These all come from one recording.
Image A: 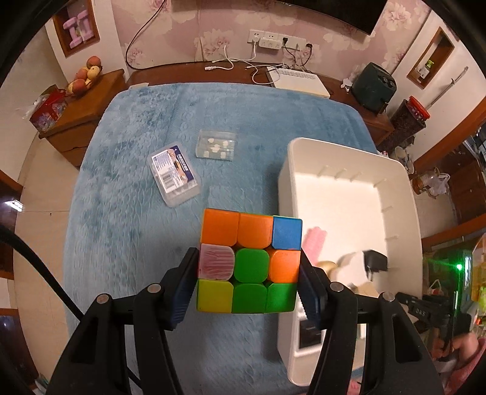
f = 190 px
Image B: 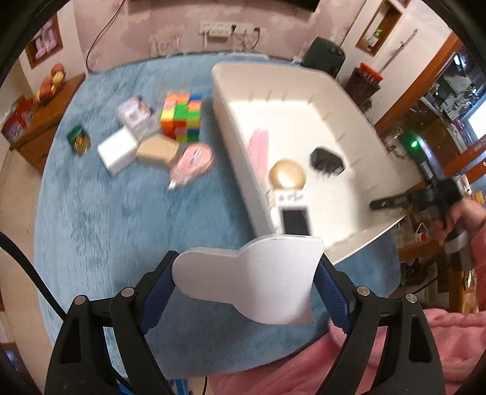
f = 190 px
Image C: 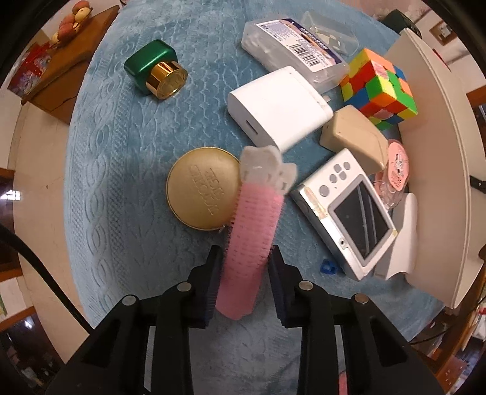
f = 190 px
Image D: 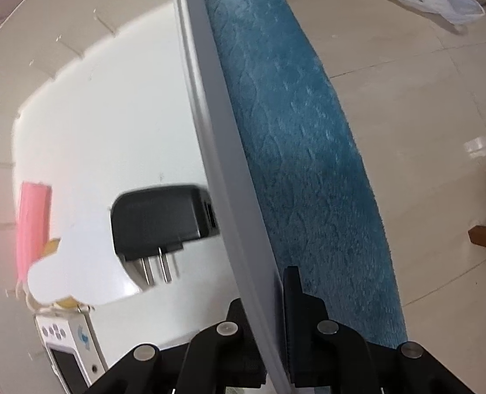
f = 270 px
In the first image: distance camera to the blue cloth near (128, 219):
24.9 cm
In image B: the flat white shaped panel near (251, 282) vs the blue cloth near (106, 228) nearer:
The flat white shaped panel
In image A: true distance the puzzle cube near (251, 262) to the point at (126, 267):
23.1 cm
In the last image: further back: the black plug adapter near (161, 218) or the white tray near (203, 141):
The black plug adapter
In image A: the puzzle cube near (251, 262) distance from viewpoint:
8.9 cm
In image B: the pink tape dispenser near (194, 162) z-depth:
25.7 cm
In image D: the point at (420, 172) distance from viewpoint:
71.1 cm
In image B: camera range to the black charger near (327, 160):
29.8 cm
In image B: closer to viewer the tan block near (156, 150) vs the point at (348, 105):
The tan block near (156, 150)
